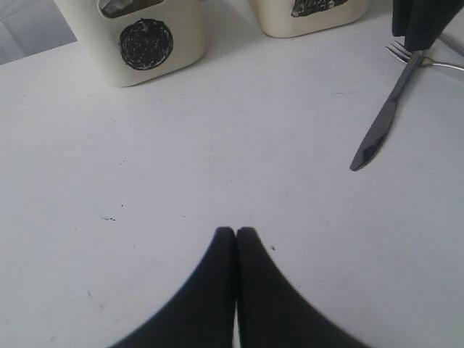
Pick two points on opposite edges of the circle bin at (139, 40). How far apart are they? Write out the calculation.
Real size: about 15.8 cm
Edge pixels: (80, 43), (204, 43)
Size in pixels = 204 - 80 = 124 px
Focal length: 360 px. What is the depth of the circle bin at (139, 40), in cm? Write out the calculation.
Depth = focal length * real size / size in pixels = 360 * 15.8 / 124 = 45.9 cm
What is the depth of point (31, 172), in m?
0.39
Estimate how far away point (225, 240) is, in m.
0.10
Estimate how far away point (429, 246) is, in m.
0.25
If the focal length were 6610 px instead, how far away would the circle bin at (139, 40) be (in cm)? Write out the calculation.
Depth = focal length * real size / size in pixels = 6610 * 15.8 / 124 = 842.2 cm
